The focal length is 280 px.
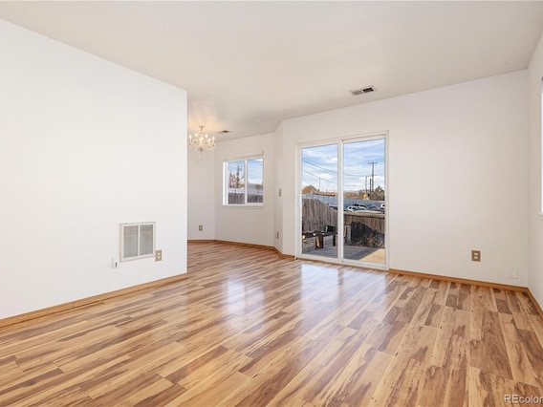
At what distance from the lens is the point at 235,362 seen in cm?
178

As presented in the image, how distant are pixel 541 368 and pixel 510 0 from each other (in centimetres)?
259

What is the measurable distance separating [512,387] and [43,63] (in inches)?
168

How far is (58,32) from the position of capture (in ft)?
8.04

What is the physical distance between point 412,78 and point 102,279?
432cm

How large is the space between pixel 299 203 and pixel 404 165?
74.1 inches

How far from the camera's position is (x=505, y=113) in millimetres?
3485

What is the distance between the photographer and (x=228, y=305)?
280cm

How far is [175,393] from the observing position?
1477 mm

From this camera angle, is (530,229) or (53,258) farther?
(530,229)

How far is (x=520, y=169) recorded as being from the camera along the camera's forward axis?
340 centimetres

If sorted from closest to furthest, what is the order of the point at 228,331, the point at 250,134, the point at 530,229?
the point at 228,331, the point at 530,229, the point at 250,134

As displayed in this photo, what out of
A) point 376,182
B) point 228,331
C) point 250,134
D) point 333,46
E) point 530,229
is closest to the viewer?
point 228,331

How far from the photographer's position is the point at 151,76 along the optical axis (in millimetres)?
3371

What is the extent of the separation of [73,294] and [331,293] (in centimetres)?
269

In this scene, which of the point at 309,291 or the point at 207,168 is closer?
the point at 309,291

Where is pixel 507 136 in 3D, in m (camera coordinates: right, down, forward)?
(2.82, -0.81, 3.48)

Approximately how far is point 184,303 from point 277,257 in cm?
272

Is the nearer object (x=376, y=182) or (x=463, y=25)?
(x=463, y=25)

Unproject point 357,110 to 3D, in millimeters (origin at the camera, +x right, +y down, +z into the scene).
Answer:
(1356, -1487, 4511)

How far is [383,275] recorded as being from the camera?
159 inches

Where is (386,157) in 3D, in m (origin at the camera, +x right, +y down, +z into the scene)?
(1.75, -0.71, 4.33)

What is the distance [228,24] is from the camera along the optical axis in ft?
7.81
